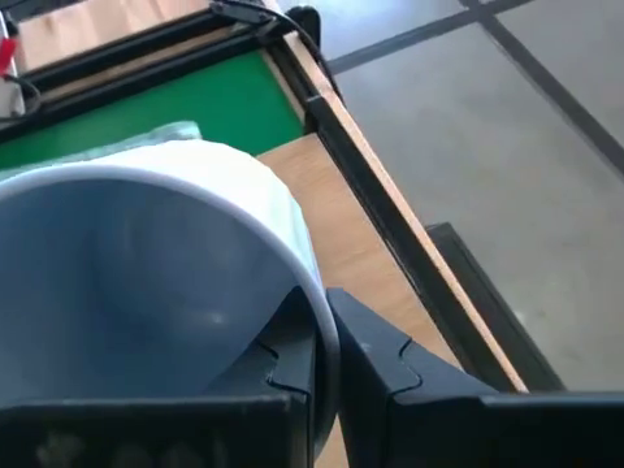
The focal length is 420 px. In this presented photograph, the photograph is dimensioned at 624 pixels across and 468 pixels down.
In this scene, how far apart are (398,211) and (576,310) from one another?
106.8 centimetres

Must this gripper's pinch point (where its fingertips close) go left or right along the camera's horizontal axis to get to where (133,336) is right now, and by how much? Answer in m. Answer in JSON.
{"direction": "left", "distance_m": 0.063}

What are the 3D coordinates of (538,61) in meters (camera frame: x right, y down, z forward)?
(0.744, -0.566, 1.421)

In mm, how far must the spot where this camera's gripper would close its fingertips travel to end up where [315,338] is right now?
33

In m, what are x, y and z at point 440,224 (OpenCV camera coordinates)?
(0.352, -0.027, 1.187)

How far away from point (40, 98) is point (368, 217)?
0.42m

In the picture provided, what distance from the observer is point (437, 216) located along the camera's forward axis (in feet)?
3.94

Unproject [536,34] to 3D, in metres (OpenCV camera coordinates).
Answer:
(0.762, -0.679, 1.471)

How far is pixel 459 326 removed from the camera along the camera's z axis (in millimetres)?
216

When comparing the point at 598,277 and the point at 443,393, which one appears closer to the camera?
the point at 443,393

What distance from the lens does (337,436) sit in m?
0.20

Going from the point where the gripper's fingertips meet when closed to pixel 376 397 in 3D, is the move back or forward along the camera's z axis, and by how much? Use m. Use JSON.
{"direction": "back", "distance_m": 0.042}

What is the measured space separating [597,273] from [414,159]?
1.855ft

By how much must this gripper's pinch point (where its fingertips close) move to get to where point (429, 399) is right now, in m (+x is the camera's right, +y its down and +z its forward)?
(0.011, 0.003, -0.053)

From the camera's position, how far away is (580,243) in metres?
1.16

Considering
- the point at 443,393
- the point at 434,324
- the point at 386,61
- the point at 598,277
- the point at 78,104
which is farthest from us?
the point at 386,61

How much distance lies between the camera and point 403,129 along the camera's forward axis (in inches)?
52.00

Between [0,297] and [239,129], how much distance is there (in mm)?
372

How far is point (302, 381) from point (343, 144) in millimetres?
218

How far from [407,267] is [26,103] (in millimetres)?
456

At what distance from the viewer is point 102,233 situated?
0.13 metres

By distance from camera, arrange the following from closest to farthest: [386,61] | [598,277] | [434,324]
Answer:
1. [434,324]
2. [598,277]
3. [386,61]

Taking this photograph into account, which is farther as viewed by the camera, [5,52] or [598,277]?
[598,277]

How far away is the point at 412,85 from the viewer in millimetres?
1393

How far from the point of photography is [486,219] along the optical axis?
119.3 cm

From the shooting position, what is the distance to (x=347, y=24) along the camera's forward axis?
1.52 metres
